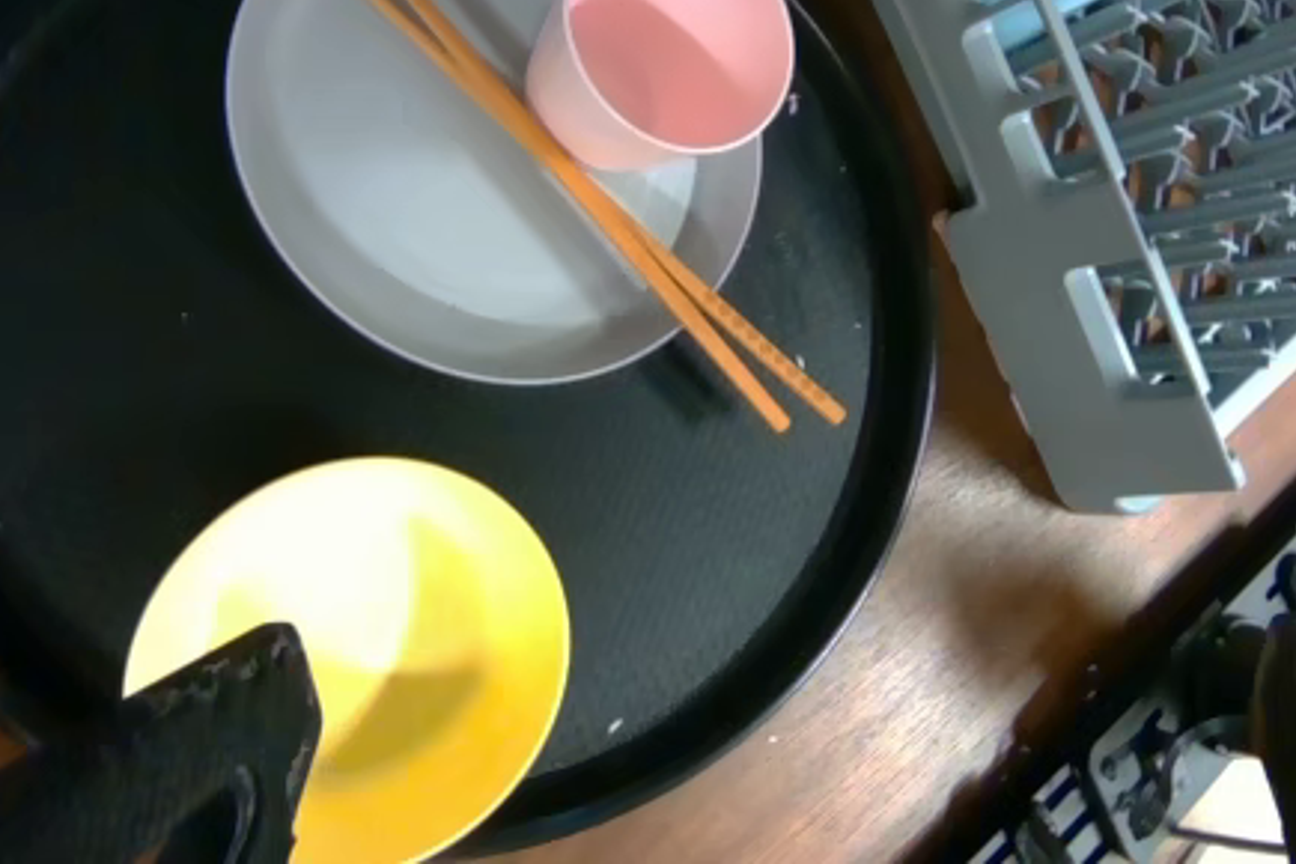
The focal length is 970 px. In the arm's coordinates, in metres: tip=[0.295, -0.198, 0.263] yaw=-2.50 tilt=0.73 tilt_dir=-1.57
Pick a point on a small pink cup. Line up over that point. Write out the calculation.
Small pink cup: pixel (659, 70)
Where the gripper would land: (424, 505)
Gap right in the image ≈ 0.071 m
Gap up in the image ≈ 0.153 m
Image right, in the arm's axes = (cos(yaw), sin(yaw)) = (cos(-2.50), sin(-2.50)) = (-0.801, -0.598)
Image up, in the arm's axes = (-sin(yaw), cos(yaw)) = (0.598, -0.801)
Move = gap right * image right + gap up * image up = 0.071 * (-0.801, -0.598) + 0.153 * (0.598, -0.801) = (0.035, -0.165) m
Target = tip + move = (0.295, -0.198) + (0.035, -0.165) = (0.330, -0.363) m
Length of the move = sqrt(0.035^2 + (-0.165)^2) = 0.169 m
Lined up before moving (within 0.02 m)? 0.169 >= 0.02, so no
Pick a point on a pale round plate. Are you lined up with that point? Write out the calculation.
Pale round plate: pixel (436, 239)
Where the gripper would land: (424, 505)
Gap right in the image ≈ 0.003 m
Gap up in the image ≈ 0.091 m
Image right, in the arm's axes = (cos(yaw), sin(yaw)) = (cos(-2.50), sin(-2.50)) = (-0.801, -0.598)
Image up, in the arm's axes = (-sin(yaw), cos(yaw)) = (0.598, -0.801)
Move = gap right * image right + gap up * image up = 0.003 * (-0.801, -0.598) + 0.091 * (0.598, -0.801) = (0.052, -0.075) m
Target = tip + move = (0.295, -0.198) + (0.052, -0.075) = (0.347, -0.273) m
Length of the move = sqrt(0.052^2 + (-0.075)^2) = 0.091 m
Lined up (within 0.02 m)? 0.091 >= 0.02, so no
